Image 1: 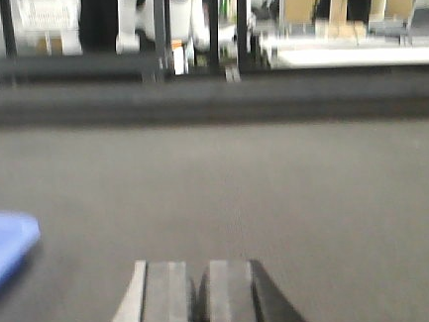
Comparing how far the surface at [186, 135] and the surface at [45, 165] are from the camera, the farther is the surface at [186, 135].
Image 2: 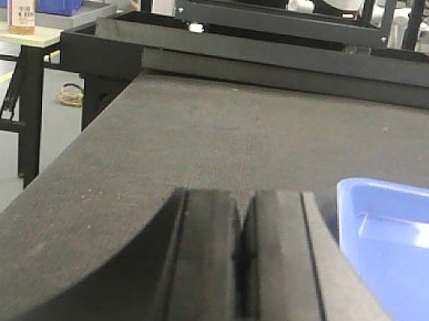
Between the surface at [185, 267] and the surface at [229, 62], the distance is 36.7 inches.
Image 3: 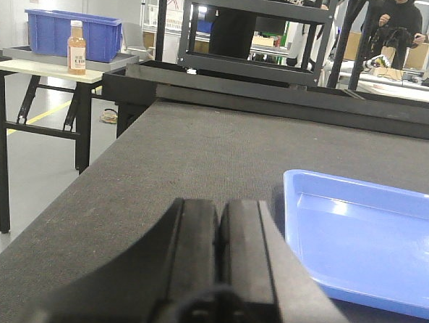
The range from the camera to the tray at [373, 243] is 17.6 inches.
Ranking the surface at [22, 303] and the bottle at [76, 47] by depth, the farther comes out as the bottle at [76, 47].
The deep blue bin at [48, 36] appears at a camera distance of 56.2 inches.
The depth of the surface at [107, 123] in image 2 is 28.0 inches.
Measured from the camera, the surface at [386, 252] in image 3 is 17.0 inches away.
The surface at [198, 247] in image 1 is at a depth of 19.3 inches.
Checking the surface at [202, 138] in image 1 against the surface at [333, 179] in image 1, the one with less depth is the surface at [333, 179] in image 1.
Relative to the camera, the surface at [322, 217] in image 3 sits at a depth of 19.2 inches.
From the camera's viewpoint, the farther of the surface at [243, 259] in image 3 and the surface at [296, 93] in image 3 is the surface at [296, 93] in image 3.
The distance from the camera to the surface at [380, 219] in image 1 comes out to 21.4 inches.
